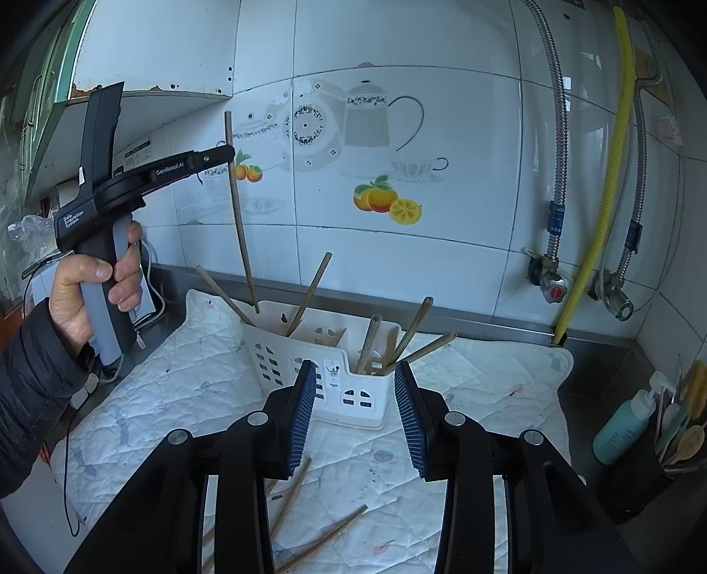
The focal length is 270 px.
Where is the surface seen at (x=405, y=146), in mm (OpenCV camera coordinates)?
(72, -207, 320)

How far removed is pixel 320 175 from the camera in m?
0.377

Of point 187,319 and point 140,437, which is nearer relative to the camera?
point 140,437

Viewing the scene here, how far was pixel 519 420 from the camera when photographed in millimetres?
330

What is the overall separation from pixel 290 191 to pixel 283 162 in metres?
0.050

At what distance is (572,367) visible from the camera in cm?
33.7

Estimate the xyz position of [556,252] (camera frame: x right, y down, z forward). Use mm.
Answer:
(267, -62, 279)

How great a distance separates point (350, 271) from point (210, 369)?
307 millimetres

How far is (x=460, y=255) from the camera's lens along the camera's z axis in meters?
0.367

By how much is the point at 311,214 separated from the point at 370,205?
0.316 feet

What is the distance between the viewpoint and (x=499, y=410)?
0.353 meters

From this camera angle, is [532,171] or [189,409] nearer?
[532,171]

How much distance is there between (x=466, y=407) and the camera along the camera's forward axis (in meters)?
0.368

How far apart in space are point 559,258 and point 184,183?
2.311 feet

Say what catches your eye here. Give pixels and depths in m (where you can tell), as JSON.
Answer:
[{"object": "white slotted caddy", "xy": [336, 380], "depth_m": 0.311}, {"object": "quilted mat", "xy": [186, 389], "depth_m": 0.388}, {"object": "teal bottle", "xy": [619, 428]}, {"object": "chopstick", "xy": [241, 230]}, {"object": "yellow hose", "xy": [612, 176]}]

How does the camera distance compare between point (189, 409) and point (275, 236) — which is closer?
point (189, 409)

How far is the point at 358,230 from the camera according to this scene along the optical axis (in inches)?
15.78

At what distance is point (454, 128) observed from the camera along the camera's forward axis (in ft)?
0.939
